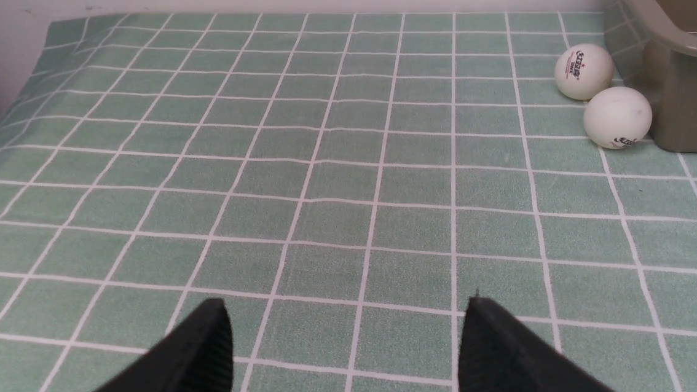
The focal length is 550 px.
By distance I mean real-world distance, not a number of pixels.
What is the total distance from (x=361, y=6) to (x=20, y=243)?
0.37 metres

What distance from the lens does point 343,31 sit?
20.74 inches

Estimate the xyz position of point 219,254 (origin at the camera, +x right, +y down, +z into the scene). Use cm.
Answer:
(-7.4, 3.4, 31.8)

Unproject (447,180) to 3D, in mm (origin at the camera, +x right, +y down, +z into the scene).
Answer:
(64, -10, 359)

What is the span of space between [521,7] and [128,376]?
0.54m

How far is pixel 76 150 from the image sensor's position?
1.316 feet

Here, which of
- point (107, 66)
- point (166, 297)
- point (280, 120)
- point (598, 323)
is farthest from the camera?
point (107, 66)

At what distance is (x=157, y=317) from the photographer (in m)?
0.29

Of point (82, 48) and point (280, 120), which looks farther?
point (82, 48)

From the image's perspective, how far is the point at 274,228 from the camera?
0.33 m

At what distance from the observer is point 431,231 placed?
1.065ft

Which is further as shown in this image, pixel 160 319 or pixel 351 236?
pixel 351 236

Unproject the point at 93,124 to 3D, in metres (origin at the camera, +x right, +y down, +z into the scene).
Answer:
(-0.197, -0.055, 0.426)

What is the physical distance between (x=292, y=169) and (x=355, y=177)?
0.145 ft

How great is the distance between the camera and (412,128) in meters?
0.40

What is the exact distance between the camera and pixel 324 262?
311mm

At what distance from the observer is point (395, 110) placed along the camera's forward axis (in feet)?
1.39

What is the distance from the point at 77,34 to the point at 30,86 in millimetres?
99

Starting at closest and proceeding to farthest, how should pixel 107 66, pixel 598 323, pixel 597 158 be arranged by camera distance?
pixel 598 323 < pixel 597 158 < pixel 107 66

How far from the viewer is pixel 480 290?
0.29m

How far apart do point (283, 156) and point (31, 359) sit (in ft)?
0.63

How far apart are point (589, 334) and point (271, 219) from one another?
0.18m
